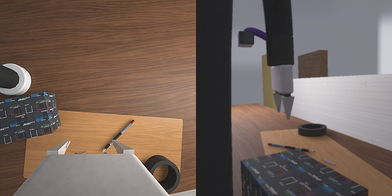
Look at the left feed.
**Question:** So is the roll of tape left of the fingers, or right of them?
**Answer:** Right, no doubt.

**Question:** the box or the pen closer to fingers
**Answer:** Go with the pen.

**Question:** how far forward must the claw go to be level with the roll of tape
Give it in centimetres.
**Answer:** 11.0 cm ahead.

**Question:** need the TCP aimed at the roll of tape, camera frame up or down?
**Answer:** Shift down, then it points at the roll of tape.

